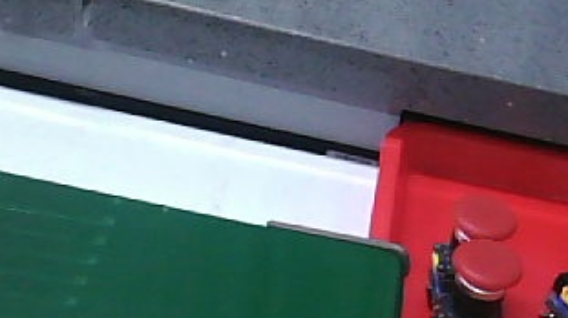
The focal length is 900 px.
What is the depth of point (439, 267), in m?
0.53
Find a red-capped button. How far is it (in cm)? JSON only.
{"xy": [483, 214], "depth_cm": 51.1}
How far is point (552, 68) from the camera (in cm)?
62.1
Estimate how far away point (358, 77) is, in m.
0.61
